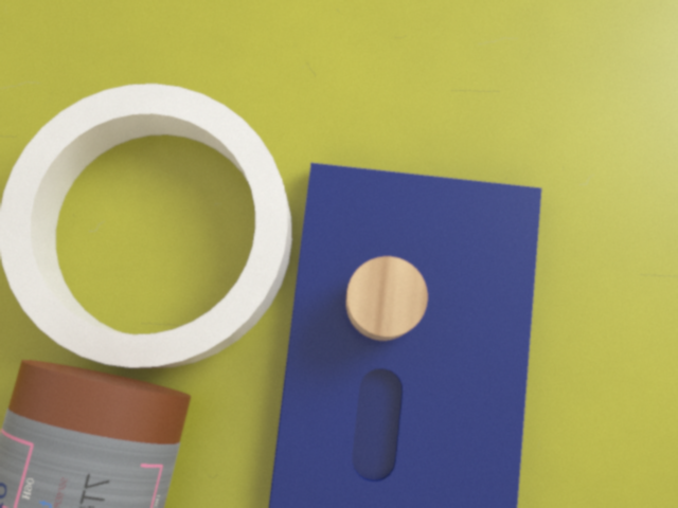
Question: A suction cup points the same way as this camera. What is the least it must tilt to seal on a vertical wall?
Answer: 81°

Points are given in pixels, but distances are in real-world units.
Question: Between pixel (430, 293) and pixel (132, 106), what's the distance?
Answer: 12.2 centimeters

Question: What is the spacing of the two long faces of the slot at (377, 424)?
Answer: 1.5 centimeters

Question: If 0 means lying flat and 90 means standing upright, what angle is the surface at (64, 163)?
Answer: 90°

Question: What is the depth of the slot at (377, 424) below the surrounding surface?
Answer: 0.5 centimeters

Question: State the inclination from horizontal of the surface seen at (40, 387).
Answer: 26°

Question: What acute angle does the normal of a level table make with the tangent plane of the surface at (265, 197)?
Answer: 90°

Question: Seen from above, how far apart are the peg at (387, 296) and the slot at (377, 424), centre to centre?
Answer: 4.1 centimeters

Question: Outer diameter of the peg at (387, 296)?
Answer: 2.5 centimeters

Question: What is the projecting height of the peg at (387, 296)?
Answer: 2.5 centimeters

